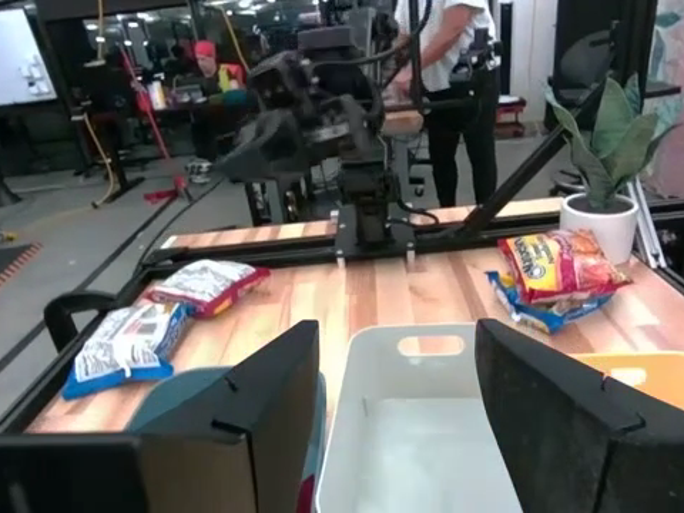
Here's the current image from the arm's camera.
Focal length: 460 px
[request] how far away is the spot at pixel [555, 368] from the spot at pixel [441, 352]
Measure in centimetres. No need to be exact.
[reply] 35
[request] i need the depth for the spot at pixel [510, 399]
Measure in centimetres. No need to be exact.
[reply] 8
[request] From this vantage point, how far off is the spot at pixel [318, 118] in centimetres? No need to be exact.
[reply] 50
[request] Which object lies further away from the lens, the spot at pixel [289, 282] or the spot at pixel [555, 368]?
[reply] spot at pixel [289, 282]
[request] Which one is deeper in the image, the spot at pixel [382, 262] or the spot at pixel [116, 113]?
[reply] spot at pixel [116, 113]
[request] what depth is the spot at pixel [441, 352] at
Measure in centimetres. No need to be exact.
[reply] 42
[request] Give an estimate of the distance between the spot at pixel [289, 282] and the spot at pixel [510, 399]. Measure in centimetres. No need to be exact.
[reply] 63
